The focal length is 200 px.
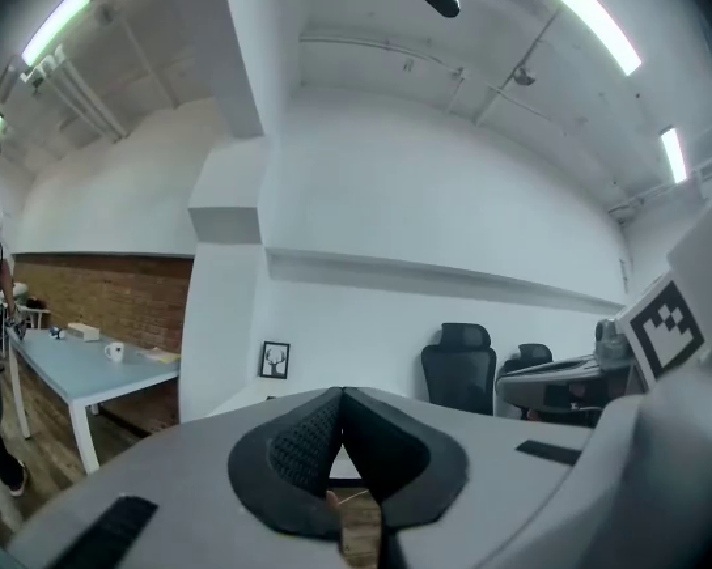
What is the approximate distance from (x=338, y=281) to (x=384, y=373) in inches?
24.26

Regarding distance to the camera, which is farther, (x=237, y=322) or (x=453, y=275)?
(x=453, y=275)

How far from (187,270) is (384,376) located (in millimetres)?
1442

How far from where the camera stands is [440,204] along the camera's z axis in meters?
1.22

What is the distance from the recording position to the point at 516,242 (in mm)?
1279

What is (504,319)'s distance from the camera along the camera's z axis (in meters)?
1.31

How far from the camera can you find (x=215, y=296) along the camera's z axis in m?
0.88

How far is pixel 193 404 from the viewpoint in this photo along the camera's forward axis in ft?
2.42

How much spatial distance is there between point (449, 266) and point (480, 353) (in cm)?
57.9

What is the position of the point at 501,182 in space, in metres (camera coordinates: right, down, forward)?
(1.256, -0.871, 1.396)

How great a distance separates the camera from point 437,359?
3.551 feet

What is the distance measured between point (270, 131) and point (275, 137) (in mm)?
53

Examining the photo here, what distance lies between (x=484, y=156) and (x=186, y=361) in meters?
2.64

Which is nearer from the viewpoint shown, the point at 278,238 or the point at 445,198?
the point at 278,238

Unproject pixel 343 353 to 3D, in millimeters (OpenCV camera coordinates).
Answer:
(-69, 403, 1100)

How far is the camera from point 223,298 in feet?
2.89

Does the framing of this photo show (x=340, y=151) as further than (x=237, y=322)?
Yes

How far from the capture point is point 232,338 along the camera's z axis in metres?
0.85

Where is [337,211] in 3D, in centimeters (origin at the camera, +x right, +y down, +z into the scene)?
(-10.6, -42.5, 110.0)

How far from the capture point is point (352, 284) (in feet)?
3.92

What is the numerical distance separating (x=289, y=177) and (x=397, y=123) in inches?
39.89
